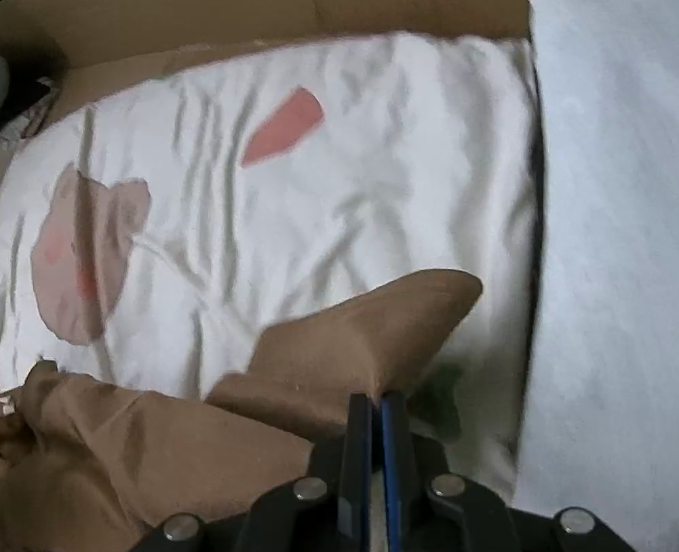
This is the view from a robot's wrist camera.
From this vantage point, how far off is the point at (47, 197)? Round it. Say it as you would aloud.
Forty centimetres.
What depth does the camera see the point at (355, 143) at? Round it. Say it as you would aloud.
Thirty centimetres.
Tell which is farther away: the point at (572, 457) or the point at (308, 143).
The point at (308, 143).
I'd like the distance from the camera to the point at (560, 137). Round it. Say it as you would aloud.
Sixteen centimetres.
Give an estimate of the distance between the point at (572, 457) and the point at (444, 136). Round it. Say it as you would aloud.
Twenty-two centimetres.
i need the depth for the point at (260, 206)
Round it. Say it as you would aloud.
Thirty centimetres.
